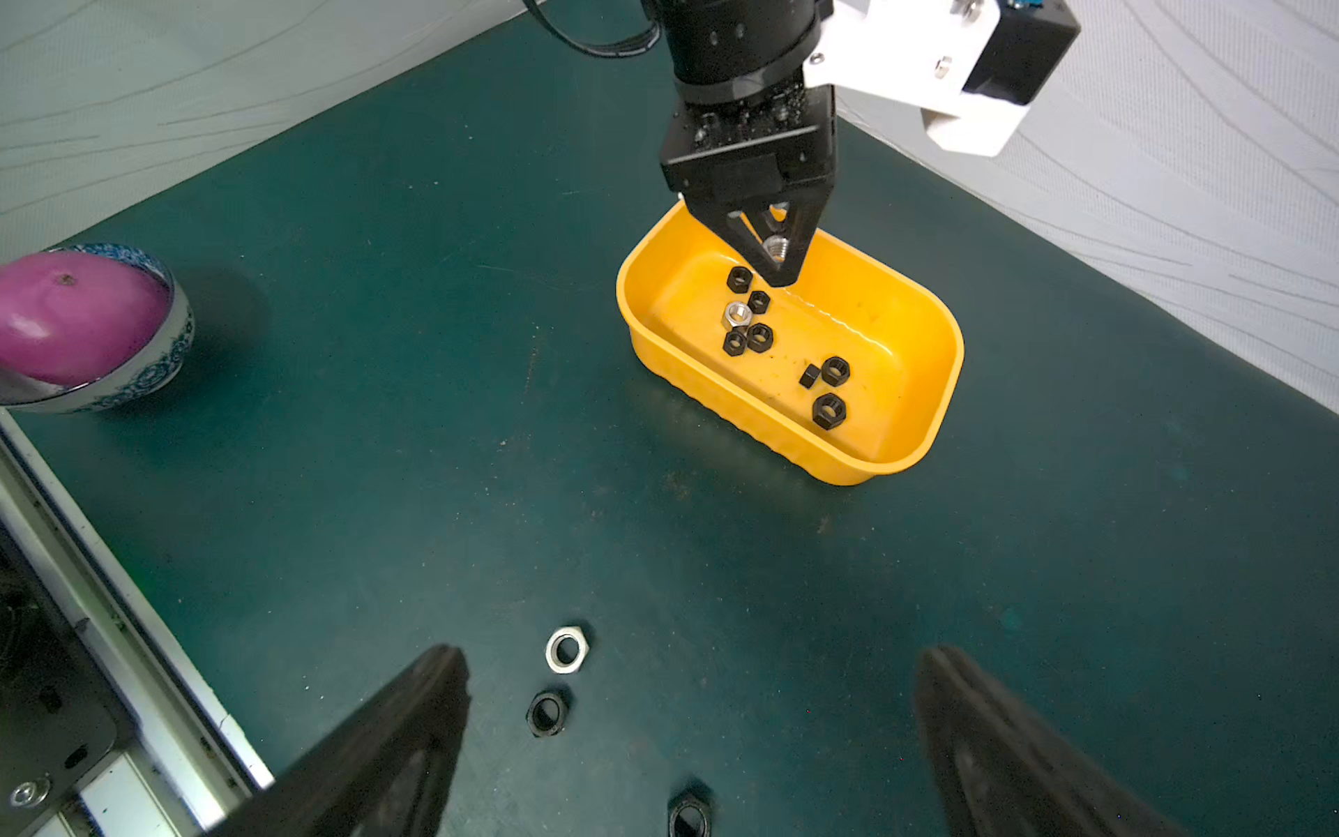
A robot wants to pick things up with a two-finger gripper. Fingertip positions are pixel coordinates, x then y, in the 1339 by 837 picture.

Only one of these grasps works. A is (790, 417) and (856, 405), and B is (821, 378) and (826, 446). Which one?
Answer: A

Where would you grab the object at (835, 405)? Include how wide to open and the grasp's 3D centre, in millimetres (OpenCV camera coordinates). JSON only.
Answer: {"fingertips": [[795, 425], [854, 407]], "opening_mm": 57, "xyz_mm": [117, 5, 388]}

